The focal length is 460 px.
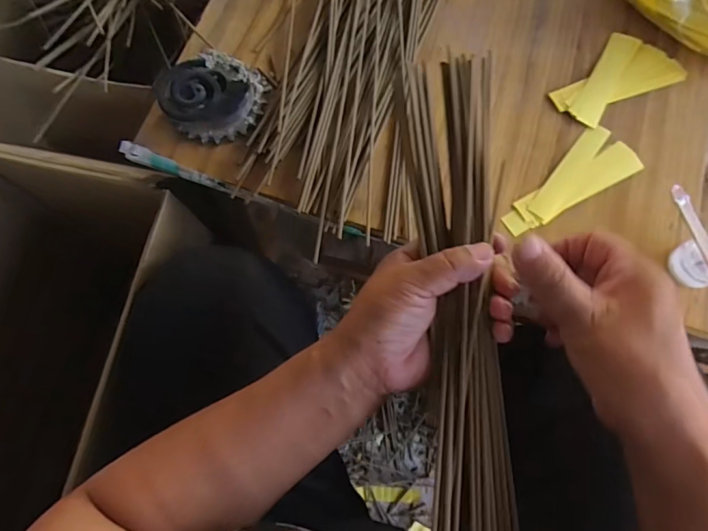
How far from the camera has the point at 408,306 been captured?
0.264 m

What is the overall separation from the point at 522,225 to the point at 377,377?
0.203 m

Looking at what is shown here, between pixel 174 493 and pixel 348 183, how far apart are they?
0.263 m

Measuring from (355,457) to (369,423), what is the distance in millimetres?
56

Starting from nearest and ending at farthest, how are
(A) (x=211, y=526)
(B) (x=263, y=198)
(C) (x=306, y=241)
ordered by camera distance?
1. (A) (x=211, y=526)
2. (B) (x=263, y=198)
3. (C) (x=306, y=241)

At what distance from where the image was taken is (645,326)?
0.220 m

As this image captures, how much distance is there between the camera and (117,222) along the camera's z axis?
803 millimetres

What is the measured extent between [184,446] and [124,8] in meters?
0.470

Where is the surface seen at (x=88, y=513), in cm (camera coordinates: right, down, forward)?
(-15.2, 14.2, 26.5)

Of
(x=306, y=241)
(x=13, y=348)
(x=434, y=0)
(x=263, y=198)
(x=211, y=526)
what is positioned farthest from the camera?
(x=306, y=241)

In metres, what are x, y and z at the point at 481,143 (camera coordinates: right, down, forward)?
(0.080, -0.077, 0.292)

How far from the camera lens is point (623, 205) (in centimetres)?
40.3

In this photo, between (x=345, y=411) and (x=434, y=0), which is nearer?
(x=345, y=411)

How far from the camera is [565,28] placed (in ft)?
1.504

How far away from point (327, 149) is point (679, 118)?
0.324 m

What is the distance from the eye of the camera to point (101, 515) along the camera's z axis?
0.266 meters

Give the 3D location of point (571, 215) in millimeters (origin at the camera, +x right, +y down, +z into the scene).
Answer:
(186, -43, 400)

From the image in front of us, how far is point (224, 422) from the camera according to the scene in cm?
28.3

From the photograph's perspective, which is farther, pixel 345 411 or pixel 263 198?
pixel 263 198

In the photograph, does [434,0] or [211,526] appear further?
[434,0]

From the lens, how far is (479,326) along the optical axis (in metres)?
0.274

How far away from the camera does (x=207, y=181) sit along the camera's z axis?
40.9 cm

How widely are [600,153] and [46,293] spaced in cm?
74.8
